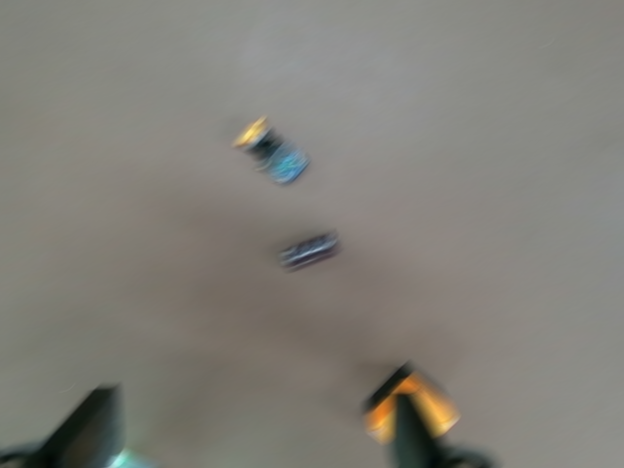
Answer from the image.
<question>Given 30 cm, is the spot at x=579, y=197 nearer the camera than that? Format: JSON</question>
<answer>{"answer": false}</answer>
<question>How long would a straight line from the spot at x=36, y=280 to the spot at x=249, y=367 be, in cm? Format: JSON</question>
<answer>{"answer_cm": 31}</answer>
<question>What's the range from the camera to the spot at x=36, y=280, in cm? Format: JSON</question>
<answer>{"answer_cm": 60}</answer>
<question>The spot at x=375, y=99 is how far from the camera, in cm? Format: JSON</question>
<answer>{"answer_cm": 55}</answer>
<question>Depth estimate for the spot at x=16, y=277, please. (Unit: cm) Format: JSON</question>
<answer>{"answer_cm": 60}</answer>
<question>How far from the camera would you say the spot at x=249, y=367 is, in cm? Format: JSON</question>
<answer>{"answer_cm": 63}</answer>
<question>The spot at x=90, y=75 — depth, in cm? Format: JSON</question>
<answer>{"answer_cm": 54}</answer>
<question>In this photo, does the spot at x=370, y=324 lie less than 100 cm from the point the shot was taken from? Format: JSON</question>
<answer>{"answer": true}</answer>
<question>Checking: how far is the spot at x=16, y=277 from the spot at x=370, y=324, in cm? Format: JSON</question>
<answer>{"answer_cm": 48}</answer>
